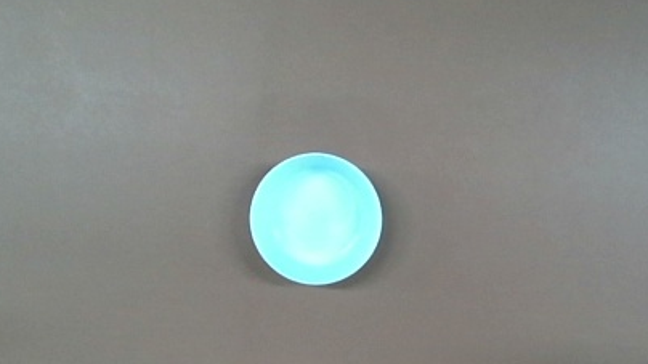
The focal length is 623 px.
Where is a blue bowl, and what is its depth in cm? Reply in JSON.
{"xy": [316, 222], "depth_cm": 59.3}
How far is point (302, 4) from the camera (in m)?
0.58
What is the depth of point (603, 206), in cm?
61.1
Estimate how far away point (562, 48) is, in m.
0.59
